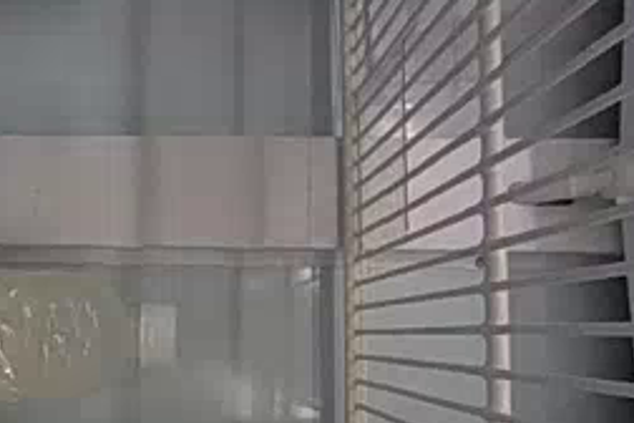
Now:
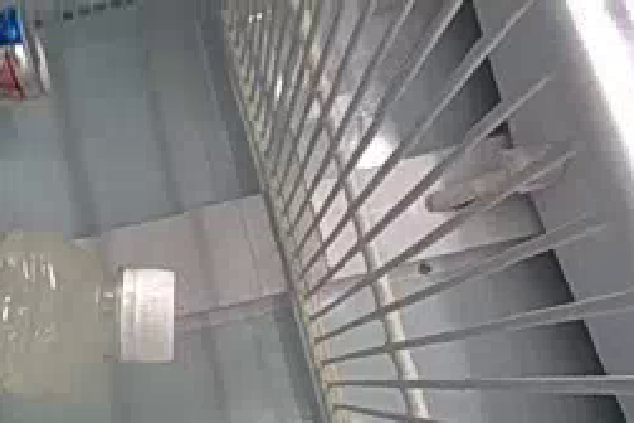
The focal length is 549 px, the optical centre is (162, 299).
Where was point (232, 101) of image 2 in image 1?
[326, 22]
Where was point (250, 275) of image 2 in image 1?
[302, 222]
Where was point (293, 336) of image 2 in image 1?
[326, 296]
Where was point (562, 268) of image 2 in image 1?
[626, 294]
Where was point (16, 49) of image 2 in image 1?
out of view
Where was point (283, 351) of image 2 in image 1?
[312, 310]
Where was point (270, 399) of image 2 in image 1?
[286, 357]
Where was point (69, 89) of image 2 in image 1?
out of view
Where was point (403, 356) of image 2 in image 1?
[502, 342]
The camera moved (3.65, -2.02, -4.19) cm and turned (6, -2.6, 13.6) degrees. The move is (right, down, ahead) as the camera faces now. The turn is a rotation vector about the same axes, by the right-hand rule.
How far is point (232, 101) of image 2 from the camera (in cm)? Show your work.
In image 1: (326, 22)
Lens distortion: small
With the camera's turn undone = (326, 22) rotated by (-6, 2.6, -13.6) degrees = (284, 56)
Shift in x = 284 − 232 = 52 px
Pixels from centre = 284 − 162 = 122 px
Depth = (focal length × move right − pixels from centre × move ahead) ÷ shift = (549 × 3.65 − 122 × (-4.19)) ÷ 52 = (2003.85 − (-511.18)) ÷ 52 = 2515.03 ÷ 52 = 48.4 cm
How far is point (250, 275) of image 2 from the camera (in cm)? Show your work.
In image 1: (302, 222)
Lens distortion: small
With the camera's turn undone = (302, 222) rotated by (-6, 2.6, -13.6) degrees = (311, 245)
Shift in x = 311 − 250 = 61 px
Pixels from centre = 311 − 162 = 149 px
Depth = (focal length × move right − pixels from centre × move ahead) ÷ shift = (549 × 3.65 − 149 × (-4.19)) ÷ 61 = (2003.85 − (-624.31)) ÷ 61 = 2628.16 ÷ 61 = 43.1 cm
